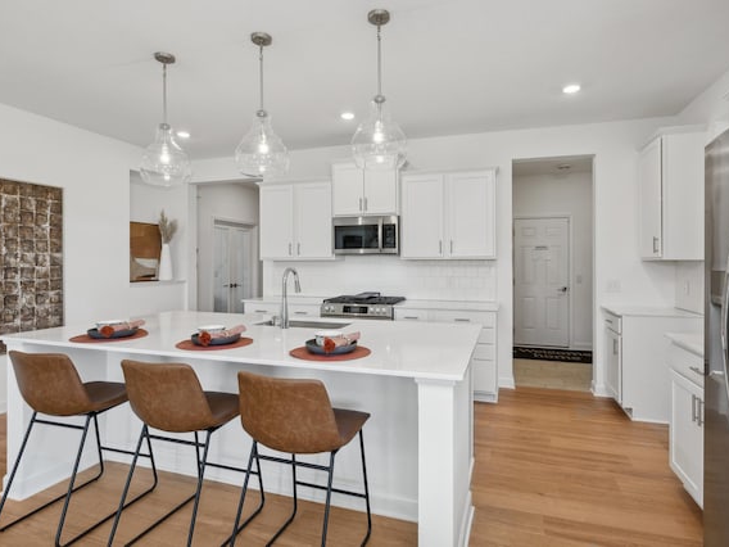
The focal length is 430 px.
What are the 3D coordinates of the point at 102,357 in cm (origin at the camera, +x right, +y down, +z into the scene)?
(-168, 54, 280)

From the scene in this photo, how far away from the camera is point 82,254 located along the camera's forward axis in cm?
459

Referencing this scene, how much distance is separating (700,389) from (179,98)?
4.18 meters

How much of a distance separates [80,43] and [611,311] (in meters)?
4.62

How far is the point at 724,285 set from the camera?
4.30 feet

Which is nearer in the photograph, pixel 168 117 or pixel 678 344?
pixel 678 344

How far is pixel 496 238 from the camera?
14.2ft

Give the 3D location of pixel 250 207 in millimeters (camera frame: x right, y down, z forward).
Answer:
(-1983, -1158, 7558)

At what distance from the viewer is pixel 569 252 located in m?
6.55

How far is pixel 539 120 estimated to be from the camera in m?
4.13

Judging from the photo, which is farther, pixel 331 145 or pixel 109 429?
pixel 331 145

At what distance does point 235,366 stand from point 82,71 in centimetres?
253

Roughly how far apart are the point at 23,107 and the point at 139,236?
1.79m

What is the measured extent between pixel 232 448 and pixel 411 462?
110 cm

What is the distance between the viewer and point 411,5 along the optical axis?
234cm

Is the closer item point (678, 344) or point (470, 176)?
point (678, 344)

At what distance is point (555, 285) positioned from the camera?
6669mm

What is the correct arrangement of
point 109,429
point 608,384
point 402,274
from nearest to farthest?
point 109,429 < point 608,384 < point 402,274

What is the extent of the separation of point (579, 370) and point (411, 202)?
305 centimetres

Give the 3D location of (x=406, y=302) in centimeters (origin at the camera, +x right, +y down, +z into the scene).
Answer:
(45, 31, 459)

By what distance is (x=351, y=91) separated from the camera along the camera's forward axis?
351cm

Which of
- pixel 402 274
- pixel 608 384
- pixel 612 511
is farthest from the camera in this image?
pixel 402 274

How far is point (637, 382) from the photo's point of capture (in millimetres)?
3585
